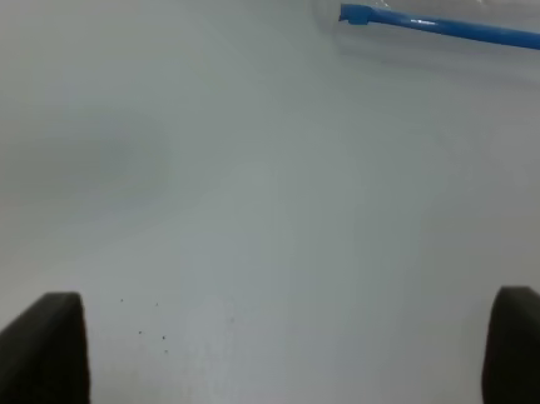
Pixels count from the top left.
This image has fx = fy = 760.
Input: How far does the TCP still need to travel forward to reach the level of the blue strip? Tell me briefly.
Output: I'd say 371 mm.
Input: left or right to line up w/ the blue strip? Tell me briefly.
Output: I'm going with right.
